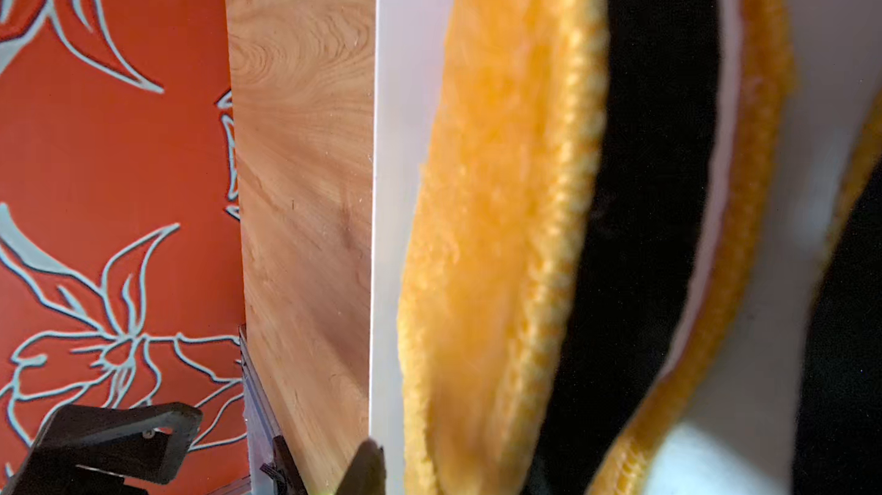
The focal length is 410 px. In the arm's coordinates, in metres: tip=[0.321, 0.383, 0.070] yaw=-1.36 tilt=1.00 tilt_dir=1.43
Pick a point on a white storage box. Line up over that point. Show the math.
White storage box: at (395, 124)
Going straight down, the gripper lands at: (571, 390)
Error right in the image ~ -0.039 m
Error up in the image ~ 0.074 m
Image right, in the arm's axes = (cos(yaw), sin(yaw)) = (cos(-1.36), sin(-1.36)) = (0.209, -0.978)
Image up, in the arm's axes = (-sin(yaw), cos(yaw)) = (0.978, 0.209)
Move = error right * image right + error up * image up = -0.039 * (0.209, -0.978) + 0.074 * (0.978, 0.209) = (0.064, 0.054) m
Goal = tip + move = (0.321, 0.383) + (0.064, 0.054) = (0.385, 0.437) m
Length of the move = sqrt(0.064**2 + 0.054**2) = 0.084 m
Lined up before moving (within 0.02 m)? 0.084 >= 0.02, so no
